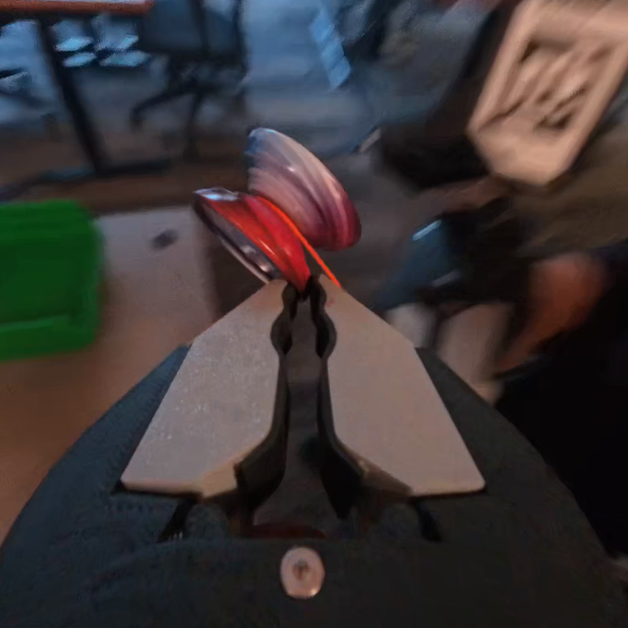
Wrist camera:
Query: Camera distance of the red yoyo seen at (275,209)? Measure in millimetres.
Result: 136
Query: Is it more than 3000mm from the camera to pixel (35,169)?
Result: No.
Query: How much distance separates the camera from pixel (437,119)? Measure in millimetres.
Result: 163
